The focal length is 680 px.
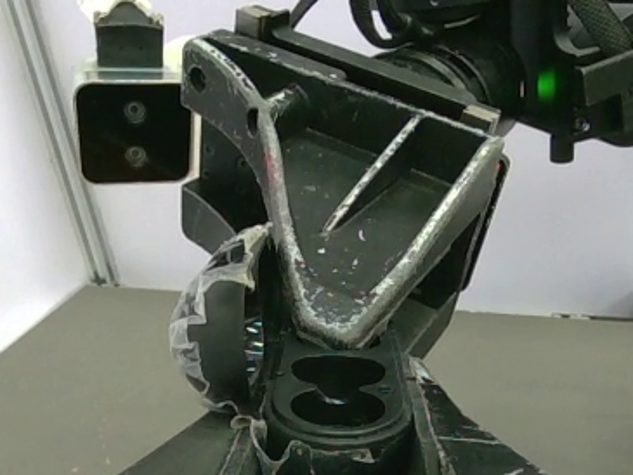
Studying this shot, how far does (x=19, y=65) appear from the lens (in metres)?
0.876

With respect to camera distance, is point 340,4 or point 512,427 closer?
point 512,427

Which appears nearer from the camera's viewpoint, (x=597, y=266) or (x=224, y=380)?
(x=224, y=380)

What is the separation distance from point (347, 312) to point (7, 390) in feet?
2.314

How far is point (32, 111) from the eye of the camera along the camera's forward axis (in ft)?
2.945

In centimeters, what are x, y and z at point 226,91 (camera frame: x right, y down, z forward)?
(-2.6, -4.2, 19.9)

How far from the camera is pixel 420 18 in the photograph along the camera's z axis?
0.256 meters

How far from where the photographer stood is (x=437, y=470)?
0.279ft

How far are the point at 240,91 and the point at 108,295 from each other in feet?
2.546

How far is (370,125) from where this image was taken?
189mm

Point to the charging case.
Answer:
(326,468)

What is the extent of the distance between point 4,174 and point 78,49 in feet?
0.595

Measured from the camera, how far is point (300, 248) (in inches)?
5.97

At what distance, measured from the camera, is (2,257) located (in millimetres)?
851

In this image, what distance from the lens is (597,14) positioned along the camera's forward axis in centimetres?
25.1

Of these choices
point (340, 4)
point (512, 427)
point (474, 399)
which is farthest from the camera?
point (340, 4)

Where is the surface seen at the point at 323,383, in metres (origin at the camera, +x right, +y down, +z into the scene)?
(0.001, 0.026, 0.120)

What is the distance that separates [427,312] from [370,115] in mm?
57
